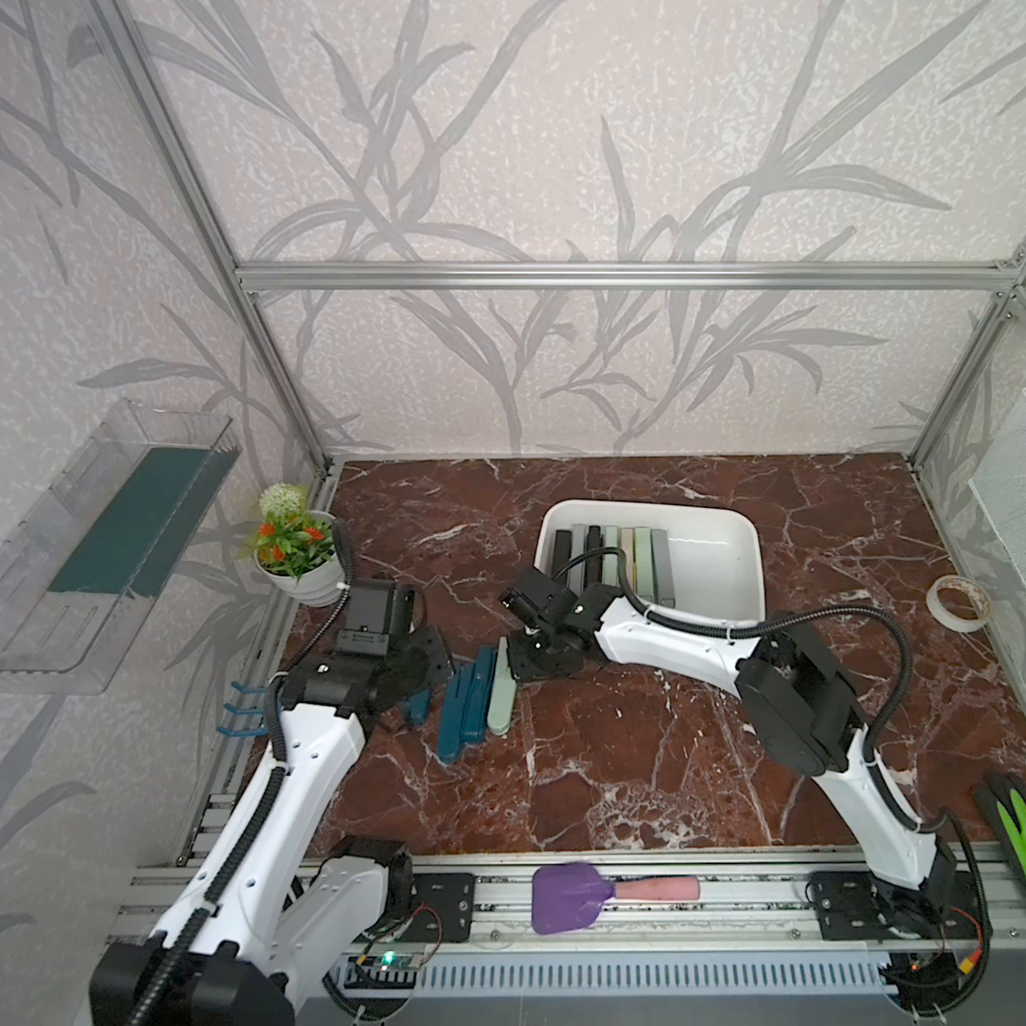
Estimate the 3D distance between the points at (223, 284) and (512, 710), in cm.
76.5
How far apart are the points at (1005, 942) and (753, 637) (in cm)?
53.7
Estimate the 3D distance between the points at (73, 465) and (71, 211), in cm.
27.8
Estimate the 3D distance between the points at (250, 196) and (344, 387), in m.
0.338
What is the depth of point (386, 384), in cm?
113.9
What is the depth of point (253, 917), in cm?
40.9
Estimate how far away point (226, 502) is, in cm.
97.6
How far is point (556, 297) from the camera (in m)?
1.016
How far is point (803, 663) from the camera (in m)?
0.601
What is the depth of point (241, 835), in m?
0.439
